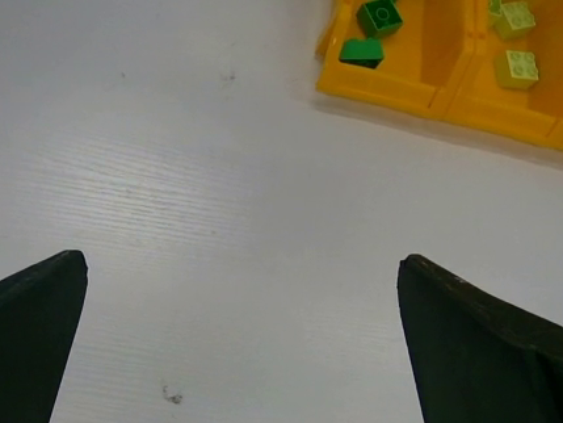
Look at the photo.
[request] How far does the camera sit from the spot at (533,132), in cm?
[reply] approx. 48.2cm
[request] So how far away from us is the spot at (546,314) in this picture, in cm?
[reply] approx. 47.1cm
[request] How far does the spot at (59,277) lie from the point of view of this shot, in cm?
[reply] approx. 13.0cm
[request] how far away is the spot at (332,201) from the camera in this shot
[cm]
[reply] approx. 45.0cm
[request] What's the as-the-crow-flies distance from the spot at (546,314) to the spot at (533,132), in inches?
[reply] approx. 6.6in
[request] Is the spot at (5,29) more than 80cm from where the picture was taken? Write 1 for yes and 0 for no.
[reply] 0
